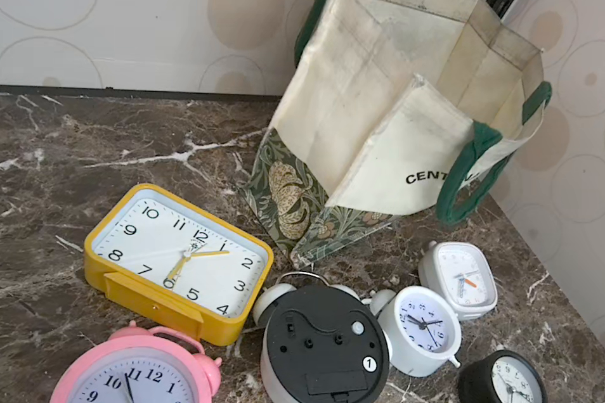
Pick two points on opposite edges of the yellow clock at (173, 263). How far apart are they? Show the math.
Physical size ~ 11.1 cm
Edge pixels: (148, 316), (200, 209)
Size in the image = sqrt((200 - 148)**2 + (316 - 209)**2) = 119 px
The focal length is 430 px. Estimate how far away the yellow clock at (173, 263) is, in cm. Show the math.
Distance = focal length * physical size / size in the image = 430 * 11.1 / 119 = 40.1 cm
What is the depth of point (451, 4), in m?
0.549
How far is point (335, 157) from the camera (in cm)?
41.5
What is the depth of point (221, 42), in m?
0.572
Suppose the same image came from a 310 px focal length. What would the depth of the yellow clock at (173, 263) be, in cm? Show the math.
Distance = focal length * physical size / size in the image = 310 * 11.1 / 119 = 28.9 cm
